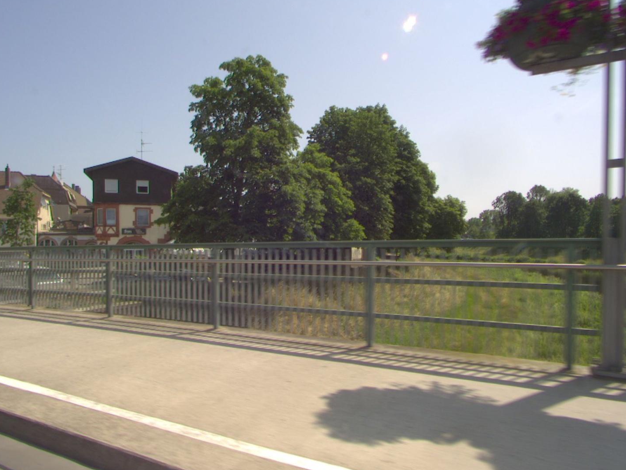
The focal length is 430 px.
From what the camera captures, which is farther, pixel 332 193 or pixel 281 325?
pixel 332 193

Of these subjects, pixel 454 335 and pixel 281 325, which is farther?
pixel 454 335

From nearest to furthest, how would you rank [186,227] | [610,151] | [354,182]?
1. [610,151]
2. [186,227]
3. [354,182]

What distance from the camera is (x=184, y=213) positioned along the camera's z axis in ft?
87.1

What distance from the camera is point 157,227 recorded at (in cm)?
4508

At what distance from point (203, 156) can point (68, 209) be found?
141ft

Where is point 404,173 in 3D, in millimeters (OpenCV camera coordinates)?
(9715, -6360, 47175)

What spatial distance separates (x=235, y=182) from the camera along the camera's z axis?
2407 centimetres

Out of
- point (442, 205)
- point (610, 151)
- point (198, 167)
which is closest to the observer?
point (610, 151)

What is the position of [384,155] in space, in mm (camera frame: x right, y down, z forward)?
(6557, -7085, 40732)

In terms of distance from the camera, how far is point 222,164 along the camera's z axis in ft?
79.5

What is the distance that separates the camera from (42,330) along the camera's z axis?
655 centimetres

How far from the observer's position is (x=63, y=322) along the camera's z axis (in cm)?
723

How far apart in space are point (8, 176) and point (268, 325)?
1668 inches

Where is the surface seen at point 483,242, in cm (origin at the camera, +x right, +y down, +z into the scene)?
(185, 8, 485)

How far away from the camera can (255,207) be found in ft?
82.1

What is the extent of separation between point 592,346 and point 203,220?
2738 cm

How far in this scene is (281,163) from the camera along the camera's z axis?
24.0 meters

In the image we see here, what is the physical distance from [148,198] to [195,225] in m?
24.3

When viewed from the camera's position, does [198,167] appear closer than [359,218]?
Yes

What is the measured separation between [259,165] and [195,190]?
5210mm

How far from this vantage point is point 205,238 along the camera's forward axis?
23.2 metres

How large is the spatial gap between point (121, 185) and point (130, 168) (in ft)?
6.41
